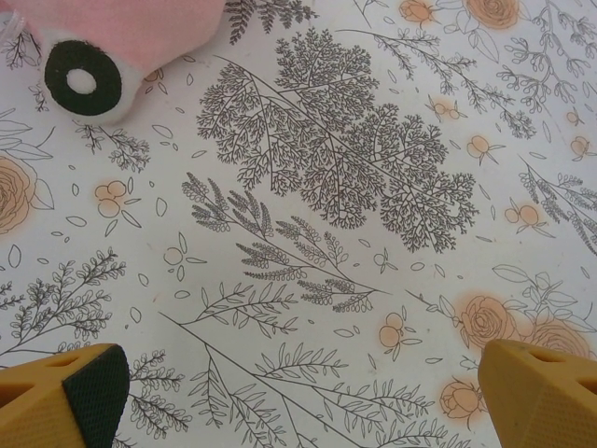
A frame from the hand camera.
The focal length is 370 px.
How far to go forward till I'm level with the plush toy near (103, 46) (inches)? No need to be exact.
4 in
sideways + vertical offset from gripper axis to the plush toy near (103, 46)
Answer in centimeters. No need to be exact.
8 cm left; 7 cm up
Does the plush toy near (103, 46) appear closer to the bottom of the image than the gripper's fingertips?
no
